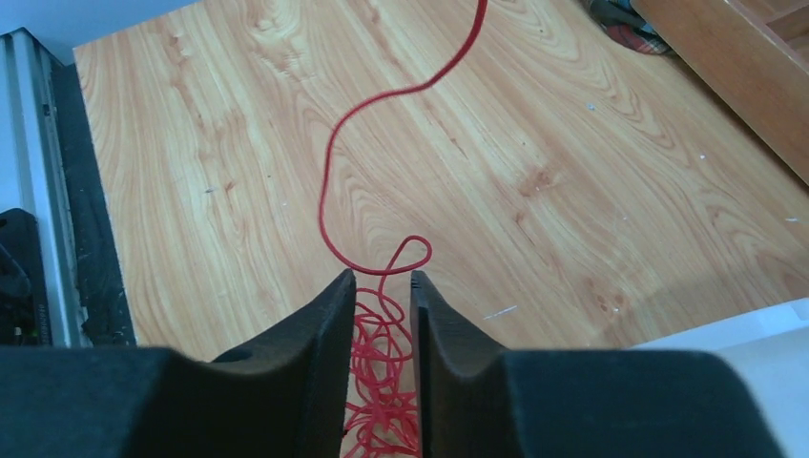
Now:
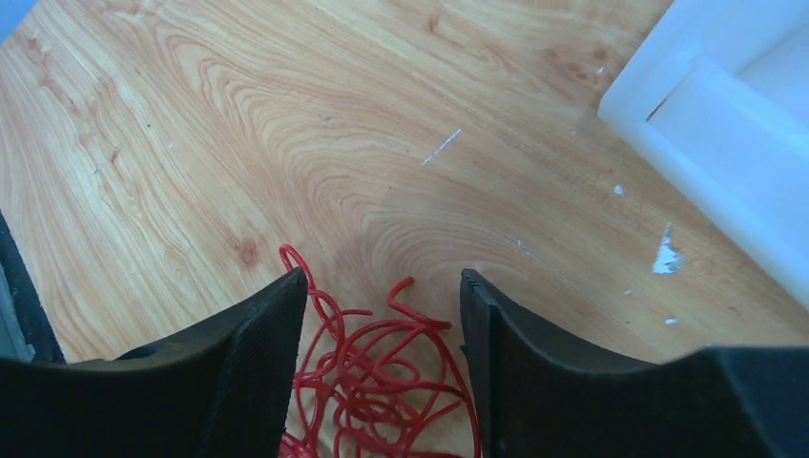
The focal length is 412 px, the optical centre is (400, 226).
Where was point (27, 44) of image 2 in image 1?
[167, 38]
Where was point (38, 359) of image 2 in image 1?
[90, 324]
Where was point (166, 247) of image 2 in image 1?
[259, 289]
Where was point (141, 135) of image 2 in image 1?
[260, 181]
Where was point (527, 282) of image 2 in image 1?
hidden
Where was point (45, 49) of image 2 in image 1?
[185, 53]
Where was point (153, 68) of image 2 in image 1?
[285, 127]
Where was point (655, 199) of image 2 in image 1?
hidden
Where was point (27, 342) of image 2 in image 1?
[82, 303]
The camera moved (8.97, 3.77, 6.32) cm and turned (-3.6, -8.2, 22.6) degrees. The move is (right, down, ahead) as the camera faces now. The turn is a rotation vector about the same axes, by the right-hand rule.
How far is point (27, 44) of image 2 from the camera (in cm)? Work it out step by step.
Same point in image 1: (167, 38)
Lens distortion: small
Without the rotation = (167, 38) rotated by (3.6, 8.2, -22.6) degrees = (179, 111)
Disparity in x = 179 - 27 = 152 px
Pixels from centre = 179 - 400 = -221 px
Depth = (focal length · move right - pixels from centre · move ahead) / disparity = (412 · 8.97 - (-221) · 6.32) / 152 = (3695.64 - (-1396.72)) / 152 = 5092.36 / 152 = 33.5 cm
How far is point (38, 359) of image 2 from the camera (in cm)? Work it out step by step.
Same point in image 1: (90, 324)
Lens distortion: small
Without the rotation = (90, 324) rotated by (3.6, 8.2, -22.6) degrees = (226, 380)
Disparity in x = 226 - 38 = 188 px
Pixels from centre = 226 - 400 = -174 px
Depth = (focal length · move right - pixels from centre · move ahead) / disparity = (412 · 8.97 - (-174) · 6.32) / 188 = (3695.64 - (-1099.68)) / 188 = 4795.32 / 188 = 25.5 cm
